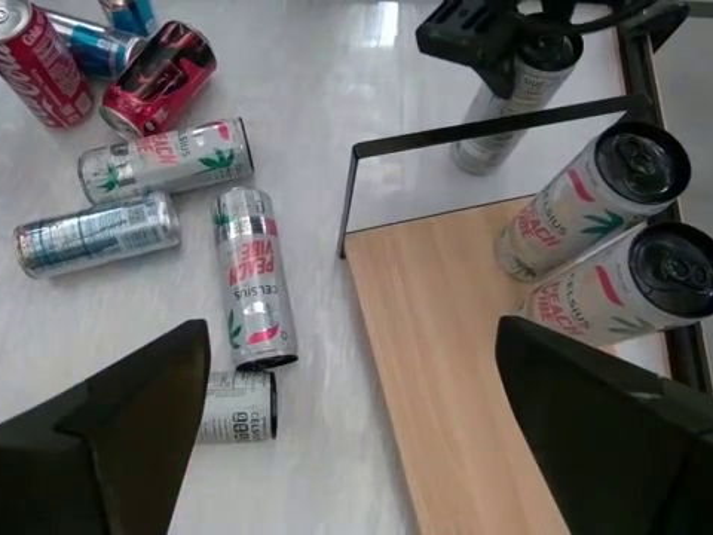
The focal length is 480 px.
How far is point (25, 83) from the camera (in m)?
0.439
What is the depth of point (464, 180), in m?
0.496
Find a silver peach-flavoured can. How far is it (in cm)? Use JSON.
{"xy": [623, 180], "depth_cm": 27.2}
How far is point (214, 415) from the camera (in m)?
0.368
